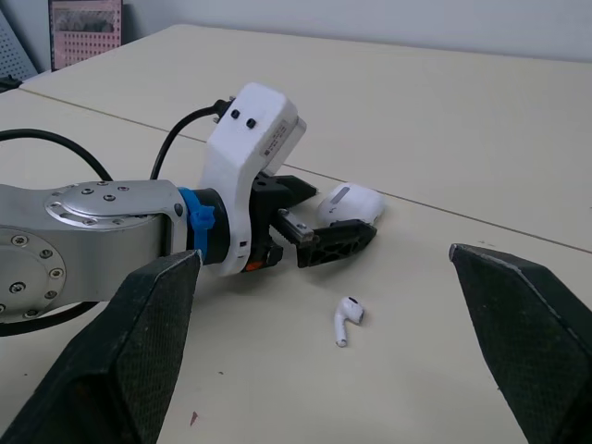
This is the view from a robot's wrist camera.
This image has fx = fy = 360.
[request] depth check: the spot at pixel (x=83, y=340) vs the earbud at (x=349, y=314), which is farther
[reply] the earbud at (x=349, y=314)
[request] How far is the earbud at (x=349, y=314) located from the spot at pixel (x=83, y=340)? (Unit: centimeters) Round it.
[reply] about 18 cm
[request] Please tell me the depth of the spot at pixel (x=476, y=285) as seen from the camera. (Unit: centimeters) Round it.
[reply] about 9 cm
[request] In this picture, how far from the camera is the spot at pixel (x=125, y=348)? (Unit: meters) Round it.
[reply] about 0.06 m
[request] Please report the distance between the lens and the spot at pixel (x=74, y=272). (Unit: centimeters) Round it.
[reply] about 17 cm
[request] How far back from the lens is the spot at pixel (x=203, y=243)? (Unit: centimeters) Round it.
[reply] about 20 cm
